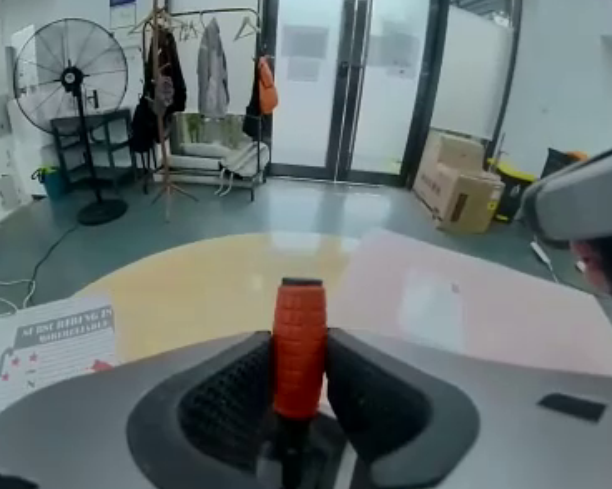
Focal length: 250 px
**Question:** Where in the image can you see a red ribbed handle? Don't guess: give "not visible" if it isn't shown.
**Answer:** (298, 355)

